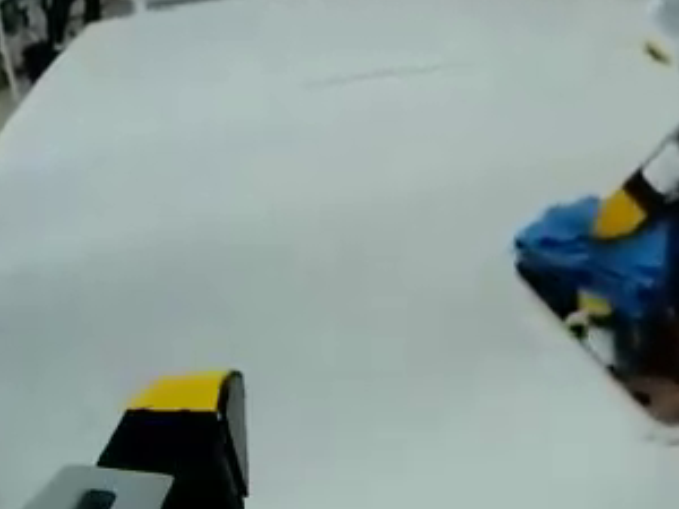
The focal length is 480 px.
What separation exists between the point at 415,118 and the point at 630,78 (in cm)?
37.0

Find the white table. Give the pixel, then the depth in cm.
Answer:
(299, 222), 37.9 cm

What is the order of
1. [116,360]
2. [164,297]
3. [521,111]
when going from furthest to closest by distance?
1. [521,111]
2. [164,297]
3. [116,360]

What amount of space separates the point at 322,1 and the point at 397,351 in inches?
36.15

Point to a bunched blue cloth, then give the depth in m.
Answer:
(598, 252), 0.280 m

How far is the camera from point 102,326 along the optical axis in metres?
0.312

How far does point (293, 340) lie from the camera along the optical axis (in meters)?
0.294

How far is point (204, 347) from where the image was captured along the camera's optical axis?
296mm

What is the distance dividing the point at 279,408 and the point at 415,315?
0.104 meters

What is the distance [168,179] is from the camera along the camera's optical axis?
0.442 meters

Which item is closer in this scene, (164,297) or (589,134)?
(164,297)

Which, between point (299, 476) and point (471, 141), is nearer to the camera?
point (299, 476)

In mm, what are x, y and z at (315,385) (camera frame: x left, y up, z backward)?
(17, -74, -269)

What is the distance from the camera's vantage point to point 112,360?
290 millimetres

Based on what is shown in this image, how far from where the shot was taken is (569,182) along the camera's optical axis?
0.388 metres

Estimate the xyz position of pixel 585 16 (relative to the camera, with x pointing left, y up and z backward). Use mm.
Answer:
(-528, 530, -870)

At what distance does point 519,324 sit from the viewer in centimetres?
28.1

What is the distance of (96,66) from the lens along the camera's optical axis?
749 mm

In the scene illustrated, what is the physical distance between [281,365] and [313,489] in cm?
8.0
